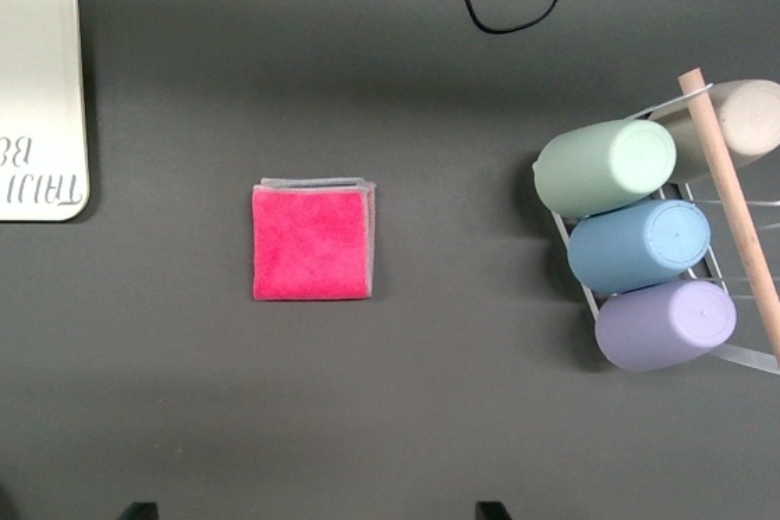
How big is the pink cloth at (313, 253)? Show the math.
Real span ≈ 11.9 cm
Endpoints: (313, 180), (313, 299)
Apparent span = 299 - 180 = 119 px
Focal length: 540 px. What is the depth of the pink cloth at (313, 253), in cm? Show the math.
Distance = focal length · real span / apparent span = 540 · 11.9 / 119 = 54.0 cm
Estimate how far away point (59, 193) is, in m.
0.56
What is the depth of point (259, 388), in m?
0.59
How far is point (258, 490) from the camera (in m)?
0.60
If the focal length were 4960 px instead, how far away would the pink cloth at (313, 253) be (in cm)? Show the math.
Distance = focal length · real span / apparent span = 4960 · 11.9 / 119 = 496.0 cm
